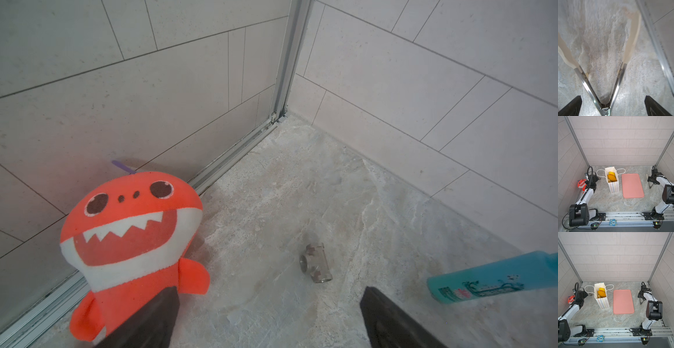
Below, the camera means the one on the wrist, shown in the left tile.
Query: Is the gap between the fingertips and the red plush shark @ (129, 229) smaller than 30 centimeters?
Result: Yes.
